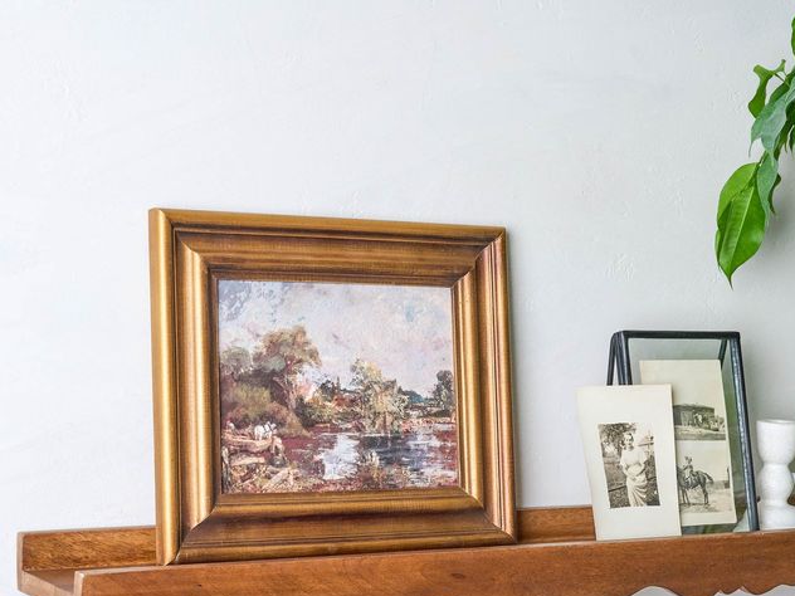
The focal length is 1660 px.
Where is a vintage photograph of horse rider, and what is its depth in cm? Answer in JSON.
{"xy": [698, 438], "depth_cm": 175.5}
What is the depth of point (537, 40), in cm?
177.2
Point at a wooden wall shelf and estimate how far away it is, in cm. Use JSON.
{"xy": [434, 573], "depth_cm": 155.2}
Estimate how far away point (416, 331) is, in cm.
169.6
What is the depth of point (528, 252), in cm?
176.8
